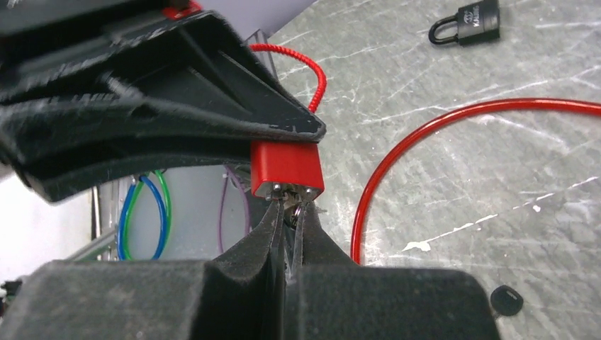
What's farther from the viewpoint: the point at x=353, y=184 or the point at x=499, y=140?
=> point at x=353, y=184
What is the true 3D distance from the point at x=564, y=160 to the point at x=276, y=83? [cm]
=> 34.3
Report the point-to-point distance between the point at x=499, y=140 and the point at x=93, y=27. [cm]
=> 40.3
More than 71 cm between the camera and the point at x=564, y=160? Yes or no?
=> No
